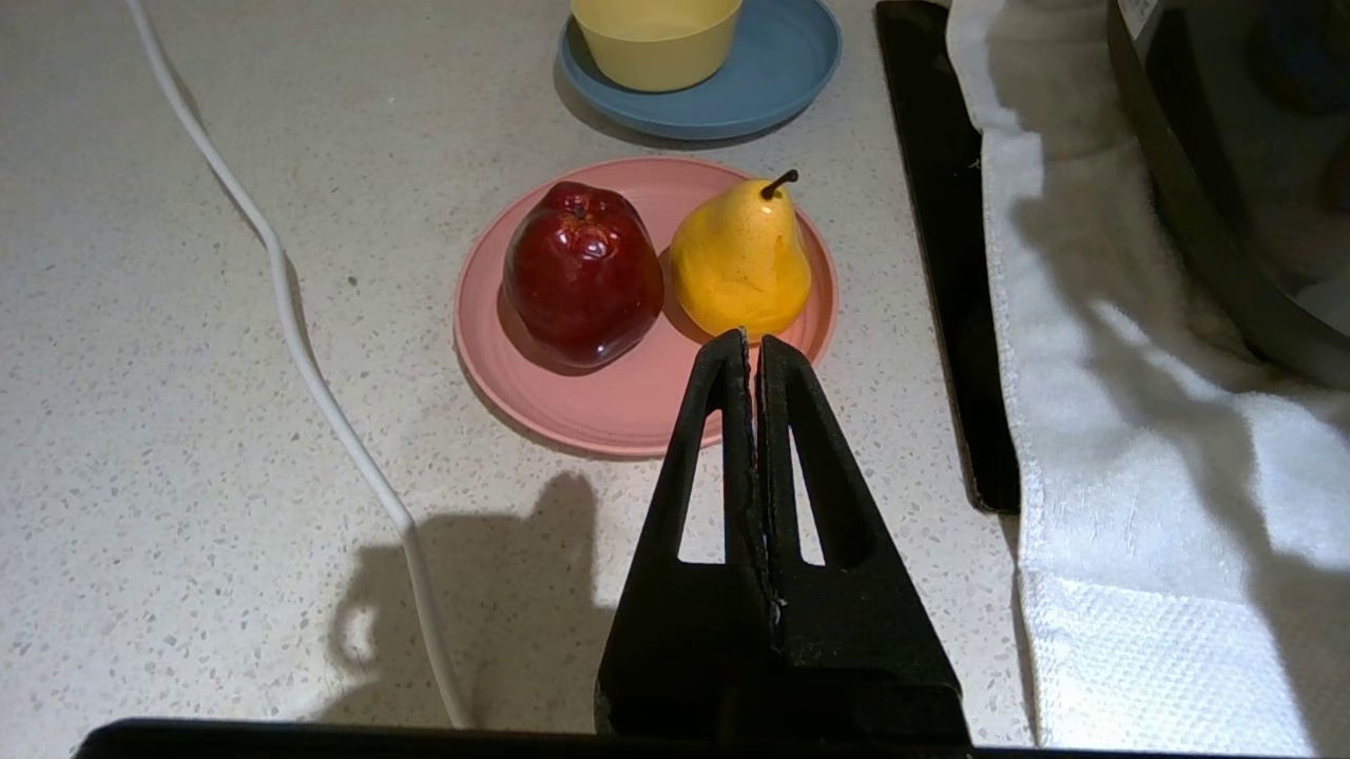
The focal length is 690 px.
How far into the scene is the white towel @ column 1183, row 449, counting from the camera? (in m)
That's 0.329 meters.
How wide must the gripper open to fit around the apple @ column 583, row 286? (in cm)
I'd estimate 7.1 centimeters.
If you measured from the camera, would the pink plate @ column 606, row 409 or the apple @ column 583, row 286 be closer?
Closer: the apple
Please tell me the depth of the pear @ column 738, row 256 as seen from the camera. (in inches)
The pear @ column 738, row 256 sits about 12.5 inches away.
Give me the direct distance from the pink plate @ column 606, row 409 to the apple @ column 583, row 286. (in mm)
Estimated: 74 millimeters.
